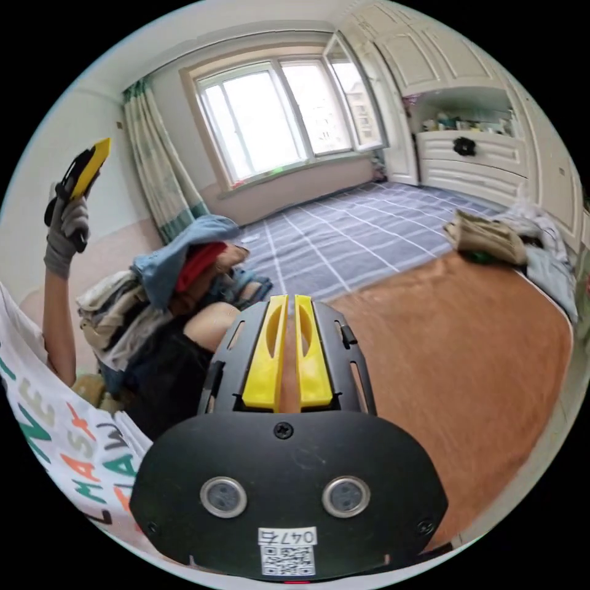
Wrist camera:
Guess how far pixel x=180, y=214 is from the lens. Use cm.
149.4 cm

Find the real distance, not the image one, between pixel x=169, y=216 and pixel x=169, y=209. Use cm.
8.5 cm

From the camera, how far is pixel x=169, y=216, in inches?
57.5 in

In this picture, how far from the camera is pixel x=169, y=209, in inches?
57.0 in

